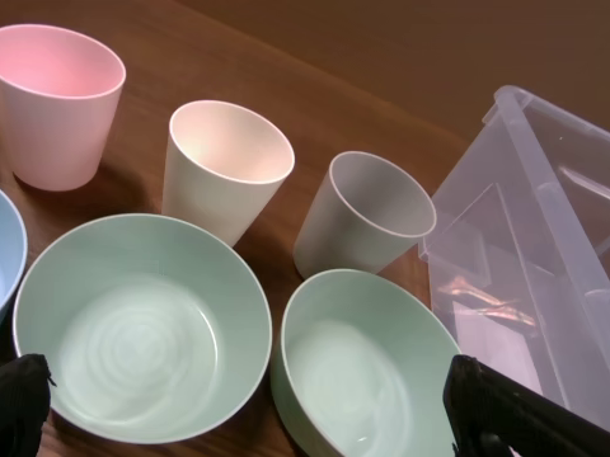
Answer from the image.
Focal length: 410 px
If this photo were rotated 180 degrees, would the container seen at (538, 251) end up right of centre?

No

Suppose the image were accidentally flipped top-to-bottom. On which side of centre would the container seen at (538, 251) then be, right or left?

Right

